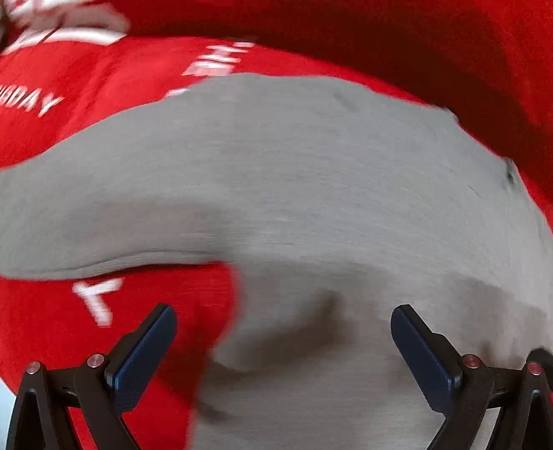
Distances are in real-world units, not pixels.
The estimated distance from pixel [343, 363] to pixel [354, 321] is 1.0in.
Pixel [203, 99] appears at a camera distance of 7.7in.
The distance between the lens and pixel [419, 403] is 5.0in.
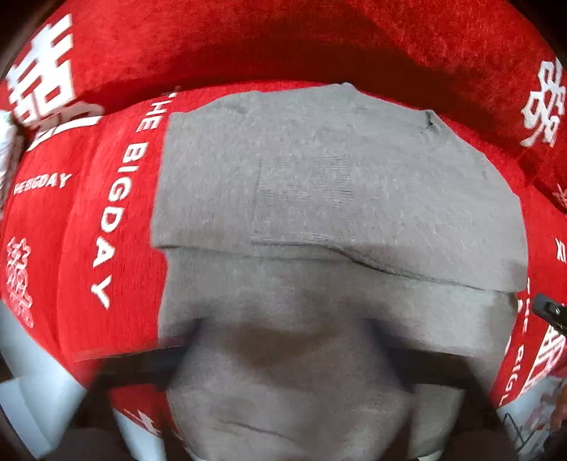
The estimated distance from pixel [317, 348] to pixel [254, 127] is 8.1in.
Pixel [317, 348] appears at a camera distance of 5.7in.
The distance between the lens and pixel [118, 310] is 7.2in.
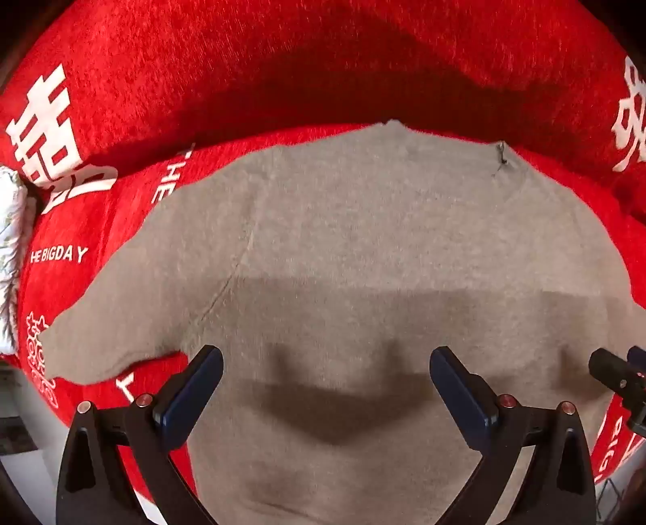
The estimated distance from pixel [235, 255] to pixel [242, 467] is 6.0in.
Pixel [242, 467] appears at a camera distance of 5.1in.
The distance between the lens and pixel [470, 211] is 6.4in.
